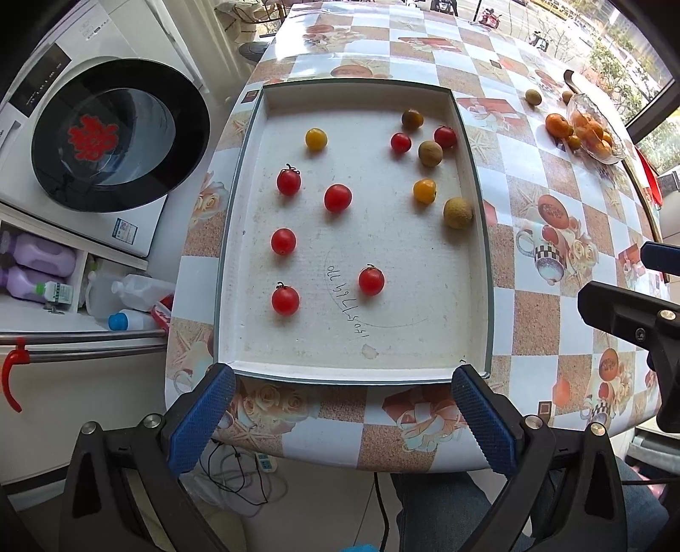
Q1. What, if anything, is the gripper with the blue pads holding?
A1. Nothing, it is empty.

Q2. What's the range from the camera to point (284,454) in centimetres? A rough figure will do.
A2. 20 cm

Q3. Assess if point (332,508) is at a larger distance from the camera than the shallow white tray seen at (476,204). Answer yes or no.
A3. yes

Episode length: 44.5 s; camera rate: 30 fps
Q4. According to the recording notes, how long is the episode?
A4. The episode is 44.5 s long.

Q5. Let me know the depth of point (261,399). Answer in centimetres. A rough figure will do.
A5. 20 cm

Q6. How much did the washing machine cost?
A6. Can't tell from the photo.

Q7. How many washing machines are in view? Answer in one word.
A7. One

